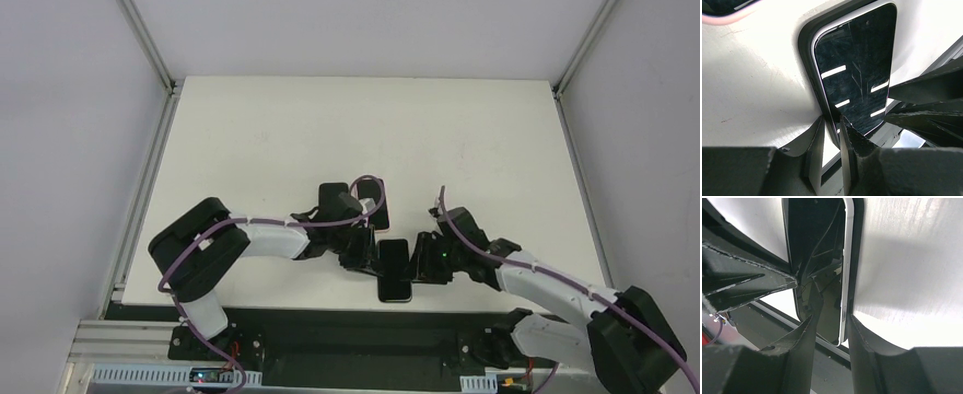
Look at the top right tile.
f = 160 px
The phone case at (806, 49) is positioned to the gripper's left.
